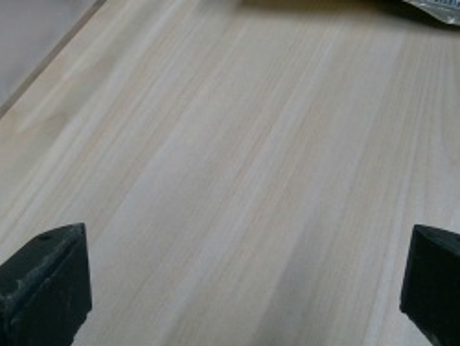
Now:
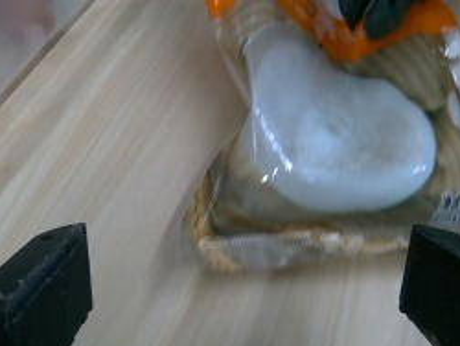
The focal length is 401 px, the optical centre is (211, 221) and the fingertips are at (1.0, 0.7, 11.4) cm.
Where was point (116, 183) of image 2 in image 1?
[167, 131]
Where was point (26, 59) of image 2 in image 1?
[80, 12]
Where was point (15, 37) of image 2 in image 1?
out of view
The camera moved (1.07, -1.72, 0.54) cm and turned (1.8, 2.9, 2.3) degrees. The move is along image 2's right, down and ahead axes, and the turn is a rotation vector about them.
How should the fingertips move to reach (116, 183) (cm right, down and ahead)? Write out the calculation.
In image 1: (167, 131)
Lens distortion: small
With the camera's turn undone = (167, 131) rotated by (-1.8, -2.9, -2.3) degrees = (143, 146)
Shift in y = 146 - 183 = -37 px
Pixels from centre = 146 - 221 = -75 px
Depth = (focal length * move down - pixels from centre * move ahead) / shift = (401 * (-1.72) - (-75) * 0.54) / (-37) = (-689.72 - (-40.5)) / (-37) = -649.22 / (-37) = 17.5 cm
Right of the camera = (x - centre x) * depth / focal length = (116 - 211) * 17.5 / 401 = -4.1 cm
Down from the camera = (y - centre y) * depth / focal length = (183 - 221) * 17.5 / 401 = -1.7 cm
From the fingertips = (right, down, depth) - fingertips = (-4.1, -1.7, 17.5) - (1.0, 0.7, 11.4) = (-5.1, -2.4, 6.1) cm
Would closing now pinch that exact spot? no
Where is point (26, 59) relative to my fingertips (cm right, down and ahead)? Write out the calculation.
In image 1: (80, 12)
Lens distortion: small
With the camera's turn undone = (80, 12) rotated by (-1.8, -2.9, -2.3) degrees = (51, 30)
Shift in y = 30 - 59 = -29 px
Pixels from centre = 30 - 221 = -191 px
Depth = (focal length * move down - pixels from centre * move ahead) / shift = (401 * (-1.72) - (-191) * 0.54) / (-29) = (-689.72 - (-103.14)) / (-29) = -586.58 / (-29) = 20.2 cm
Right of the camera = (x - centre x) * depth / focal length = (26 - 211) * 20.2 / 401 = -9.3 cm
Down from the camera = (y - centre y) * depth / focal length = (59 - 221) * 20.2 / 401 = -8.2 cm
From the fingertips = (right, down, depth) - fingertips = (-9.3, -8.2, 20.2) - (1.0, 0.7, 11.4) = (-10.3, -8.9, 8.8) cm
Would closing now pinch that exact spot? no
